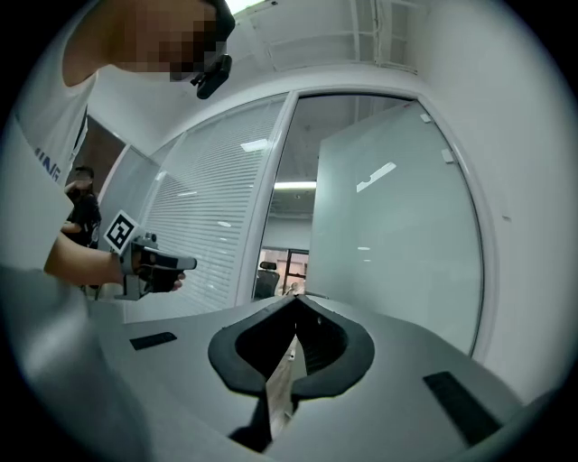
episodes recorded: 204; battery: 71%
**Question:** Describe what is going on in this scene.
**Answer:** A person stands at the left of an office-like room with a device bearing a black and white square marker strapped to one hand. Behind a pale grey surface there are glass panels, one with blinds, and an open doorway leading to another area. Another person in dark clothing is partly visible in the background at the left.

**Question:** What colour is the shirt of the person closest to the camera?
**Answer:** White

**Question:** From the door at <397, 244>, how far is the surface at <208, 135> in mm?
**Answer:** ~1284 millimetres

**Question:** From where this photo was taken, how far away is the surface at <208, 135> in mm?
**Answer:** ~801 millimetres

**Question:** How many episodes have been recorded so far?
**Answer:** 204 episodes have been recorded so far.

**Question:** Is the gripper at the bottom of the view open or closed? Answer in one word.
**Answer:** Closed

**Question:** Range to the door at <397, 244> in mm?
**Answer:** ~364 millimetres

**Question:** The surface at <243, 143> and the surface at <237, 248>: which one is nearer to the camera?
**Answer:** the surface at <237, 248>

